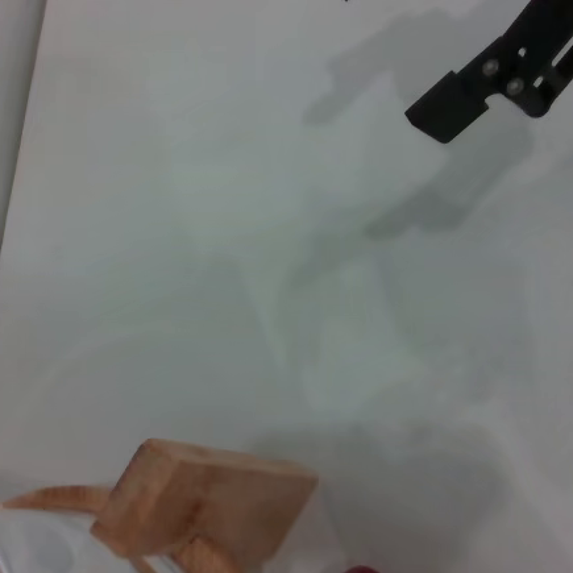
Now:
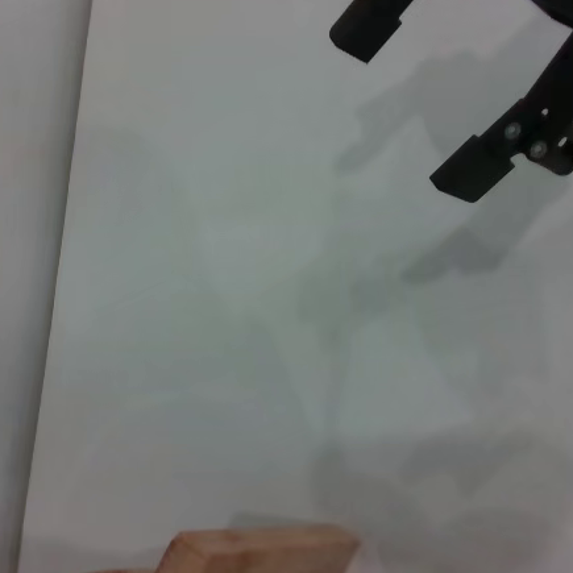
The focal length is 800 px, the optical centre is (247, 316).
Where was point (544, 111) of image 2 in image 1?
[521, 51]
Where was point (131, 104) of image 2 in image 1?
[98, 42]
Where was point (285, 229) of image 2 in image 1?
[249, 177]
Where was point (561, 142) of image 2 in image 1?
[537, 82]
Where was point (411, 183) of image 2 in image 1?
[378, 137]
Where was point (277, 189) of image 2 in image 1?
[244, 136]
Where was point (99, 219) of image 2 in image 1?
[59, 157]
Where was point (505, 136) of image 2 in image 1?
[482, 72]
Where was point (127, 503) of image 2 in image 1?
[73, 444]
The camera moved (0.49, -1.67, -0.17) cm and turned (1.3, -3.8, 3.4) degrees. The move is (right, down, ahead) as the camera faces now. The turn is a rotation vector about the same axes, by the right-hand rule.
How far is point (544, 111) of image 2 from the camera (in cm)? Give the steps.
Match in image 1: (521, 51)
Lens distortion: small
Without the rotation = (521, 51) rotated by (-1.3, 3.8, -3.4) degrees = (563, 47)
Disparity in y = 47 - 111 = -64 px
Pixels from centre = 47 - 316 = -269 px
Depth = (focal length × move down - pixels from centre × move ahead) / disparity = (800 × (-1.67) - (-269) × (-0.17)) / (-64) = (-1336 - 45.73) / (-64) = -1381.73 / (-64) = 21.6 cm
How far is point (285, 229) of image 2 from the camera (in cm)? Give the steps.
Match in image 1: (249, 177)
Lens distortion: small
Without the rotation = (249, 177) rotated by (-1.3, 3.8, -3.4) degrees = (294, 194)
Disparity in y = 194 - 229 = -35 px
Pixels from centre = 194 - 316 = -122 px
Depth = (focal length × move down - pixels from centre × move ahead) / disparity = (800 × (-1.67) - (-122) × (-0.17)) / (-35) = (-1336 - 20.74) / (-35) = -1356.74 / (-35) = 38.8 cm
